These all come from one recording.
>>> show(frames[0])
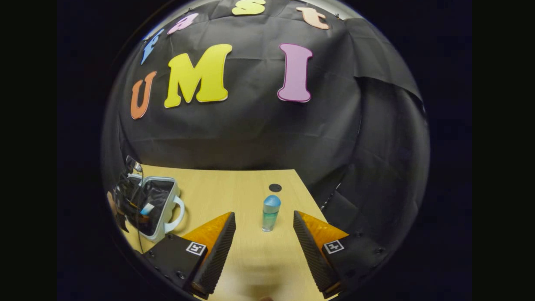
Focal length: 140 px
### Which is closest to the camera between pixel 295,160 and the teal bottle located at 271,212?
the teal bottle located at 271,212

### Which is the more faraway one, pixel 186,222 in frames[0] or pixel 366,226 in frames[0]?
pixel 366,226 in frames[0]

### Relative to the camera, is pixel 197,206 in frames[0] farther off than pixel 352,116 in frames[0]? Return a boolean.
false

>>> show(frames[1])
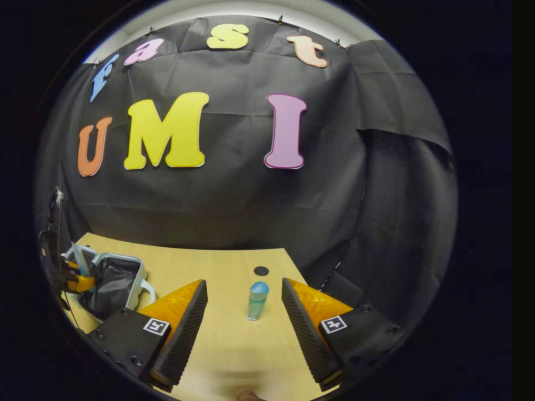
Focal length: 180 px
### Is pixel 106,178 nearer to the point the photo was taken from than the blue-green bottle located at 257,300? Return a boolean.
false

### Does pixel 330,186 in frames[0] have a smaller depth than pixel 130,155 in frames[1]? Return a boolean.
false

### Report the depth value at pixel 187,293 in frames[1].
approximately 10.4 cm

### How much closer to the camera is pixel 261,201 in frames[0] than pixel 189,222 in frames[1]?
16.0 cm

